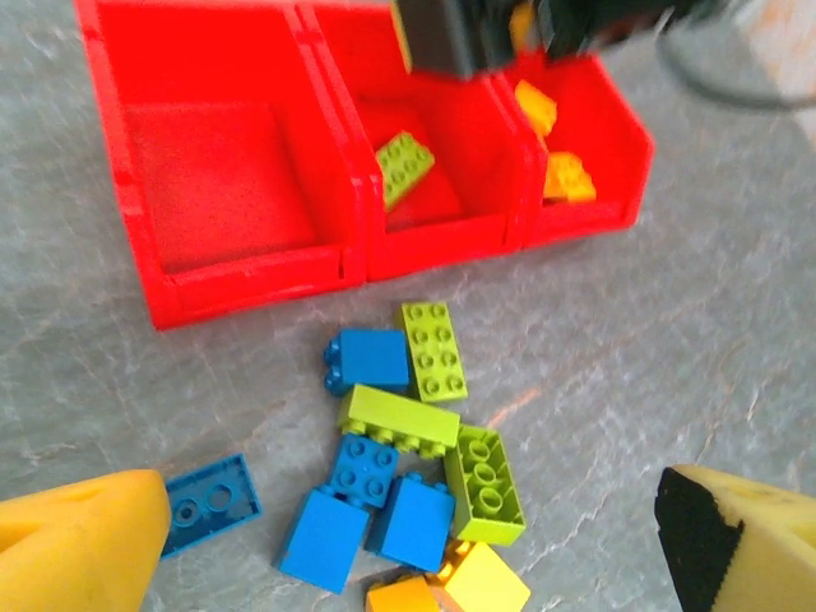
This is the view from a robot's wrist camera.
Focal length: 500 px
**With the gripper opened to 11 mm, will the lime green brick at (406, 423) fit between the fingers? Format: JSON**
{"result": false}

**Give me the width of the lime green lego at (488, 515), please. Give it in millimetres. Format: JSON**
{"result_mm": 36}

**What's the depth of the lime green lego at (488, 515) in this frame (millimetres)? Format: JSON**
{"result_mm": 263}

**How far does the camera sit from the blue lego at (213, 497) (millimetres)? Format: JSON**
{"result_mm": 244}

